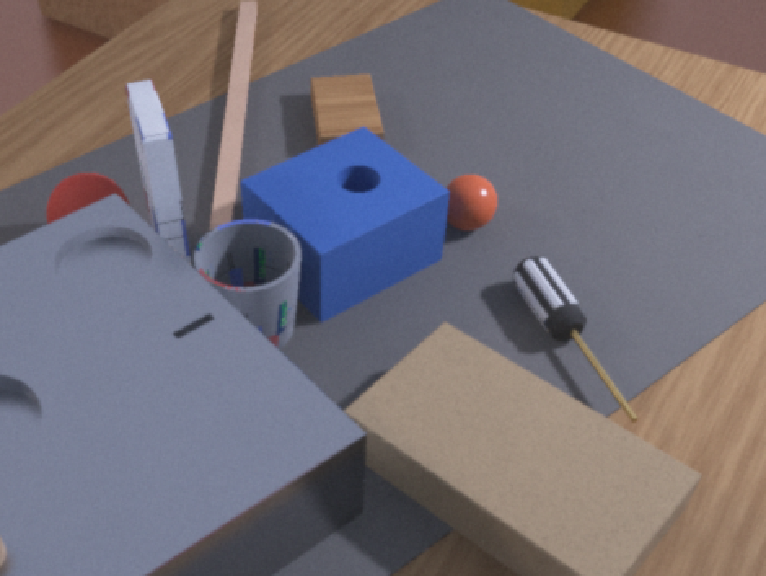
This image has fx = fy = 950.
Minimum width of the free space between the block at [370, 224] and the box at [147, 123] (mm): 33
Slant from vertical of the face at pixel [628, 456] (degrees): 90
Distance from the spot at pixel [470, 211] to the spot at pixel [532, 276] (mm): 53
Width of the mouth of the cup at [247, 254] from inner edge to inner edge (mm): 44
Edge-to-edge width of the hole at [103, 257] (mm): 43
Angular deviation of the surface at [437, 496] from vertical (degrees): 0
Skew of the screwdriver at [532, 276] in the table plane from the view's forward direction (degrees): 23
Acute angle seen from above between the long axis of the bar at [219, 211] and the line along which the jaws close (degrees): 88
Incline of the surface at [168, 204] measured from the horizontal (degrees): 90
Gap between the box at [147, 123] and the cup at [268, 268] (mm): 17
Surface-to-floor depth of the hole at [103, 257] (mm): 6
